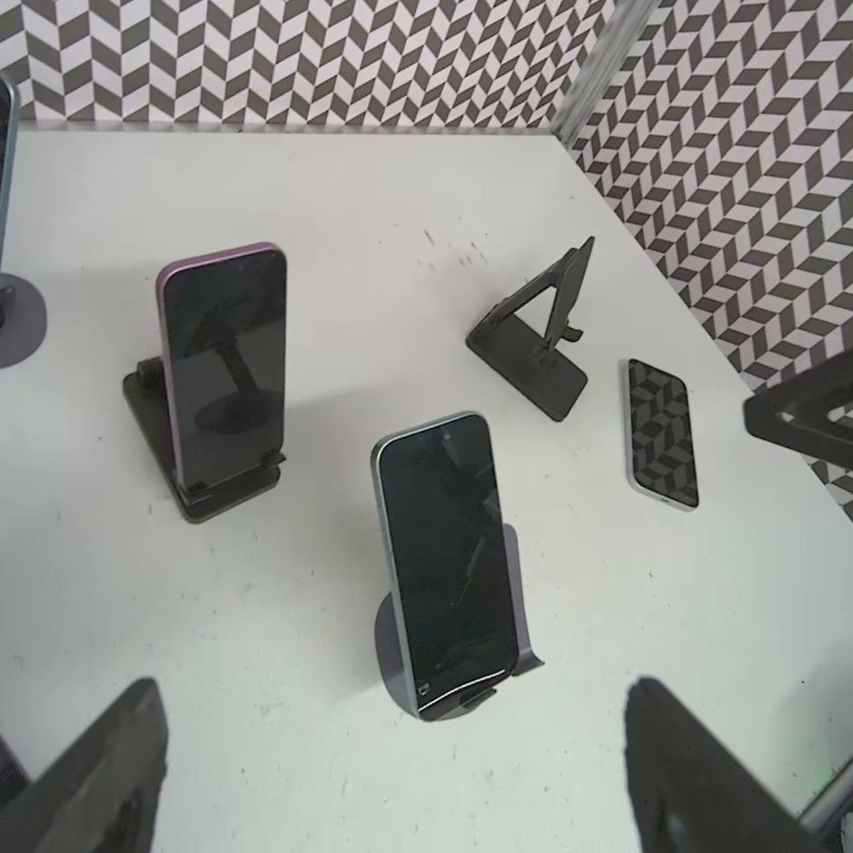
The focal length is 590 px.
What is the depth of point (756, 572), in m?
0.531
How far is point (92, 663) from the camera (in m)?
0.332
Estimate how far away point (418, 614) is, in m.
0.314
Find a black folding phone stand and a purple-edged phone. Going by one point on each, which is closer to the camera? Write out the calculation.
Black folding phone stand: at (515, 351), depth ≈ 57.4 cm
Purple-edged phone: at (219, 291), depth ≈ 31.3 cm
Comparison: 31.3 < 57.4
Closer: purple-edged phone
